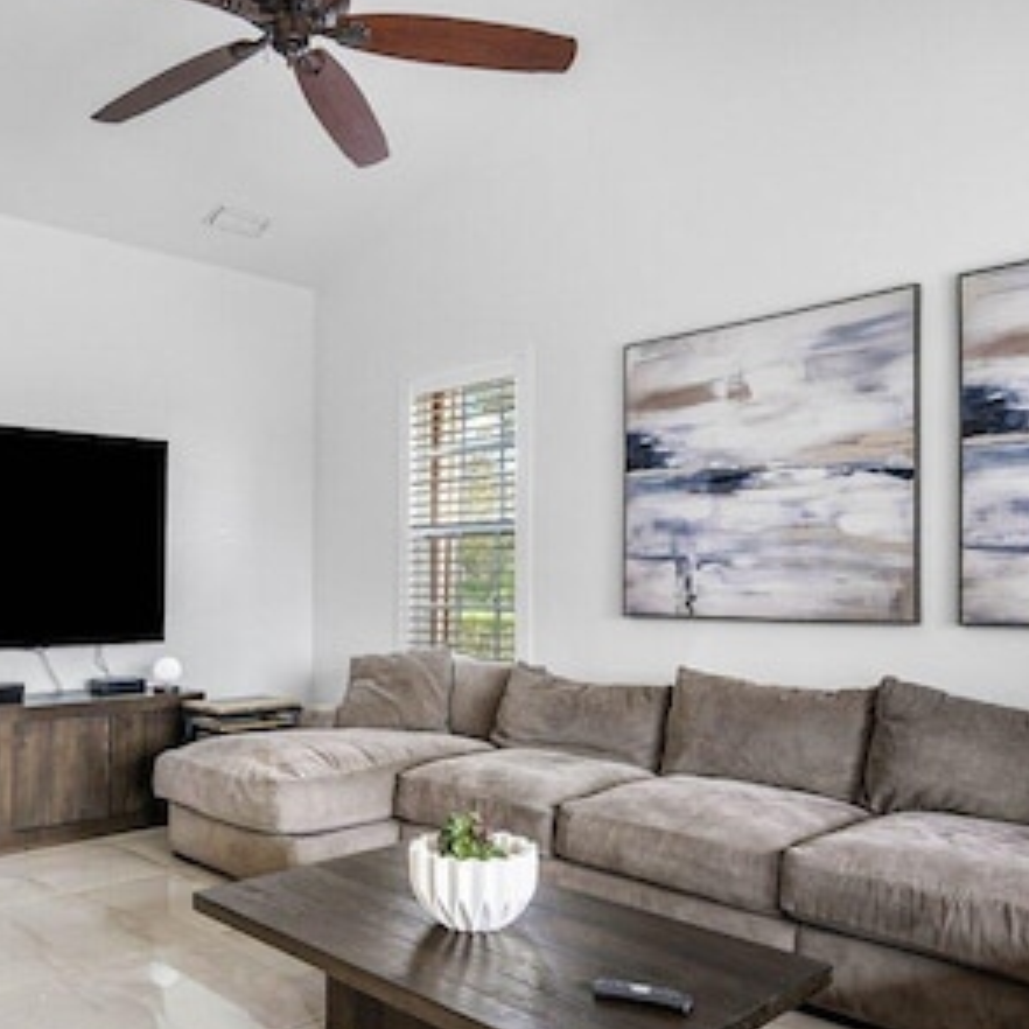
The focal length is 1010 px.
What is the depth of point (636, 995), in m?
1.983
